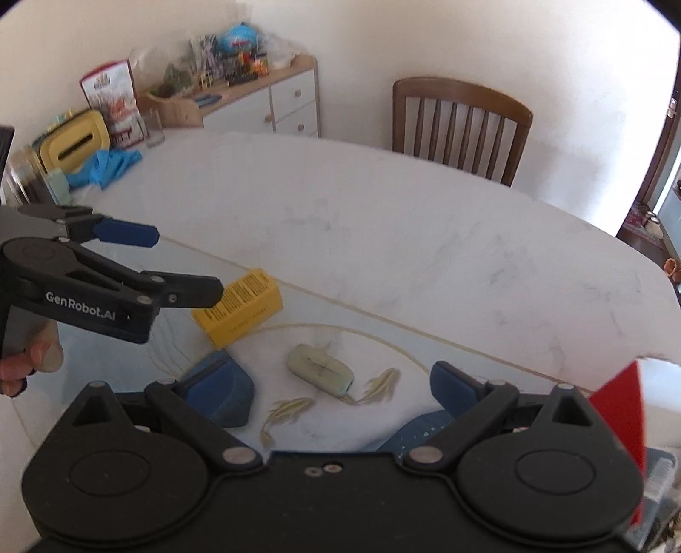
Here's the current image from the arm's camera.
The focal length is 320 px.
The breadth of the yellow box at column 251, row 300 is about 40 millimeters.
